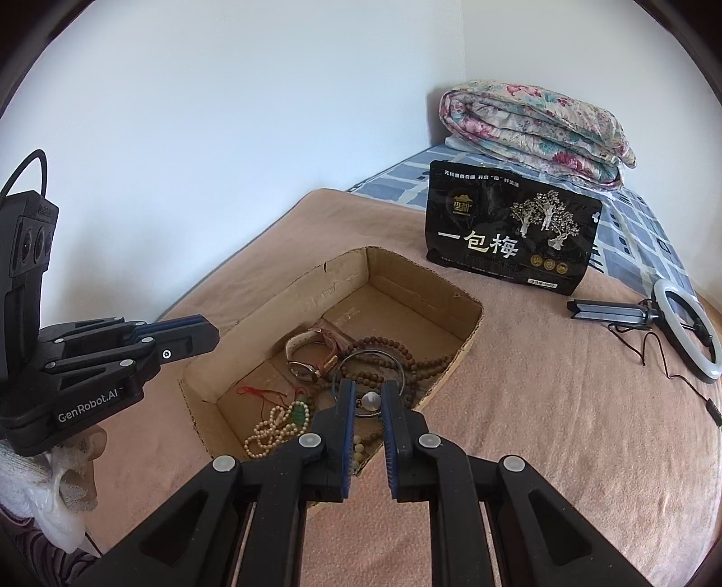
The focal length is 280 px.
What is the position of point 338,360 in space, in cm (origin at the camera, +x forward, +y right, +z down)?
(27.7, -2.6, 4.8)

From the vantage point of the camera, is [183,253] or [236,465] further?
[183,253]

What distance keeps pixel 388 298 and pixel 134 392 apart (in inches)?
11.44

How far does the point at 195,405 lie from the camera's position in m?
0.205

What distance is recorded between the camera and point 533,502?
0.158 feet

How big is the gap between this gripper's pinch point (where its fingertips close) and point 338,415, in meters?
0.040

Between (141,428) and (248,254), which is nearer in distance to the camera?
(141,428)

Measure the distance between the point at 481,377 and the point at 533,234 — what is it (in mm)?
198

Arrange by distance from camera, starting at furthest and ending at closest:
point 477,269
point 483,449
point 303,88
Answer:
point 303,88
point 477,269
point 483,449

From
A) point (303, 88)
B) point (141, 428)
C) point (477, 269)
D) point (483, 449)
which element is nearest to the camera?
point (483, 449)

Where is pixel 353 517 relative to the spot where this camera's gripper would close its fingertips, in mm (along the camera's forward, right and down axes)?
(54, -10, 131)

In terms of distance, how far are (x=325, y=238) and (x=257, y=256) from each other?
0.119m

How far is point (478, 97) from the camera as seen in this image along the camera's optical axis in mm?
667

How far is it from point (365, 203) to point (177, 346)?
1.529 feet

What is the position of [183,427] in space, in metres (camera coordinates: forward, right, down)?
(0.240, -0.200, 0.127)

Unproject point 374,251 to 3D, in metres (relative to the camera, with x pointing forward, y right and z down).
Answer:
(0.322, 0.013, -0.073)

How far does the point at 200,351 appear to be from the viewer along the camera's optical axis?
5.61 inches

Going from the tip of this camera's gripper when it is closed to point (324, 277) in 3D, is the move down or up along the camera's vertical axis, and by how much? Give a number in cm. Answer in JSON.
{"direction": "up", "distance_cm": 7.7}

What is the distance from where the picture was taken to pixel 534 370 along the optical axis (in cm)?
25.8

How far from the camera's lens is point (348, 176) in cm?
63.4

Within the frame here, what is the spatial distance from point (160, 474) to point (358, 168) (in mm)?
742

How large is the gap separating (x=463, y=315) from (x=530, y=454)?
15.8cm

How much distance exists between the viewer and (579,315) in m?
0.287

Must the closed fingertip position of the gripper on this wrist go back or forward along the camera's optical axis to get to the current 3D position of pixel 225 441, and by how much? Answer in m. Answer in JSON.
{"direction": "forward", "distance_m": 0.073}

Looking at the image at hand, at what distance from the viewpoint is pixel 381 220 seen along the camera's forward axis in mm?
475

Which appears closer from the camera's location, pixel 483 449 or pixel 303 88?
pixel 483 449

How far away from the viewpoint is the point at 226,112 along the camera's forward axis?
32.0 centimetres
